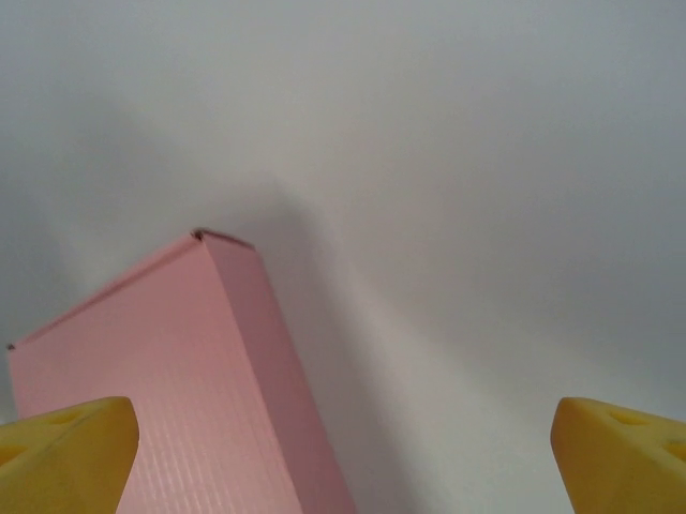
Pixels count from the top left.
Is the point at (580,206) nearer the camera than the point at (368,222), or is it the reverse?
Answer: the point at (580,206)
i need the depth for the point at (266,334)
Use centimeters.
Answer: 16.2 centimeters
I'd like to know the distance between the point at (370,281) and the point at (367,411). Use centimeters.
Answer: 5.1 centimeters
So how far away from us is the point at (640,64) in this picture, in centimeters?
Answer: 15.4 centimeters
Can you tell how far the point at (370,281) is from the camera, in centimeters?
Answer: 17.2 centimeters
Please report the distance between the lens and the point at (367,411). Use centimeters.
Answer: 16.3 centimeters
